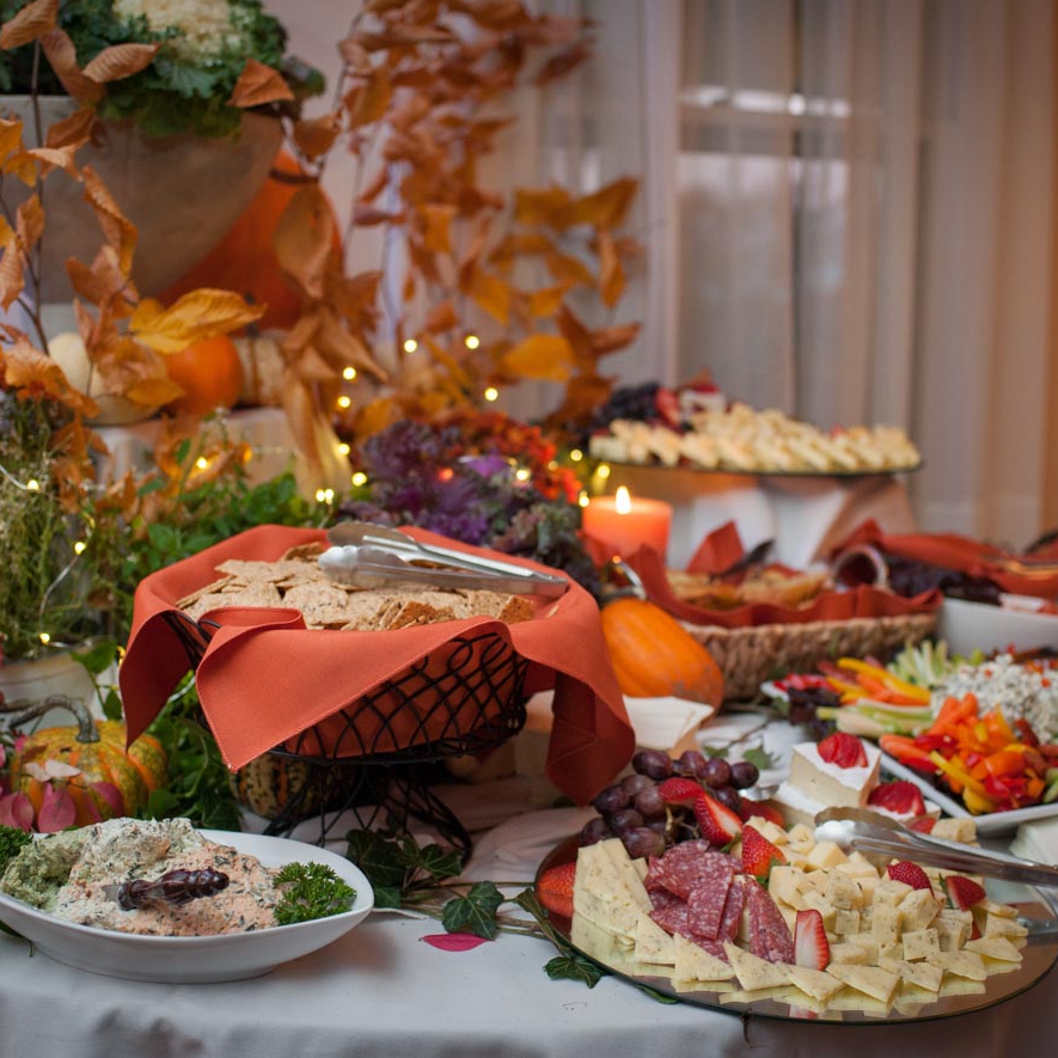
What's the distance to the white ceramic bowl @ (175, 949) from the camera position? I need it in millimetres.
1026 millimetres.
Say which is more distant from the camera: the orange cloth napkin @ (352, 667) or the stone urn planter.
The stone urn planter, I'd say.
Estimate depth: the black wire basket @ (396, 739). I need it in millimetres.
About 1161 millimetres from the camera.
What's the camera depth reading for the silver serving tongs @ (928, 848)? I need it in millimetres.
About 1155 millimetres from the camera.
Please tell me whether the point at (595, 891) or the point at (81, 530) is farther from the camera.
The point at (81, 530) is more distant.
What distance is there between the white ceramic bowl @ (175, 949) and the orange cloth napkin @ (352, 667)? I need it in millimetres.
209 millimetres or so.
